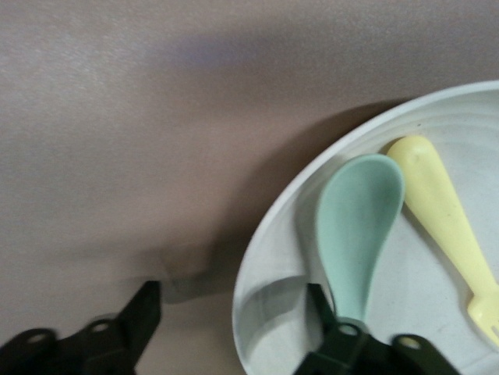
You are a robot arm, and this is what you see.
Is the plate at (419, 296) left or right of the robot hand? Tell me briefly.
From the hand's current position, the plate at (419, 296) is to the right.

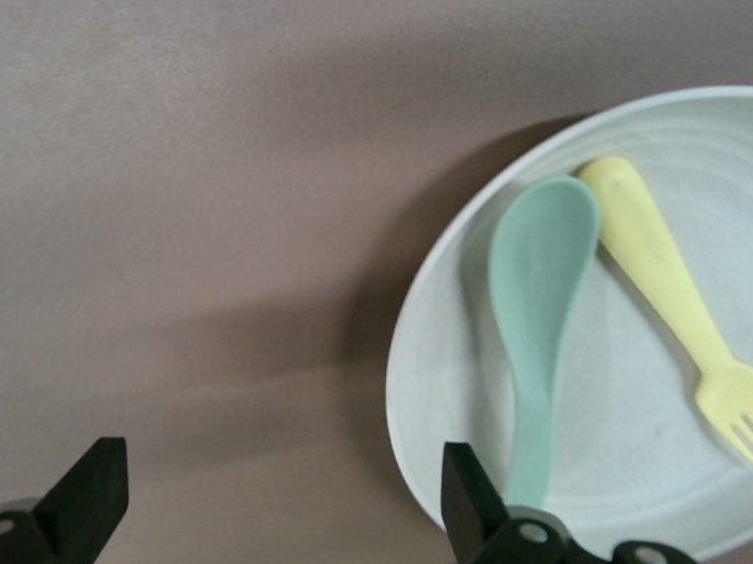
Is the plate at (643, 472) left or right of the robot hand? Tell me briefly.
From the hand's current position, the plate at (643, 472) is to the right.

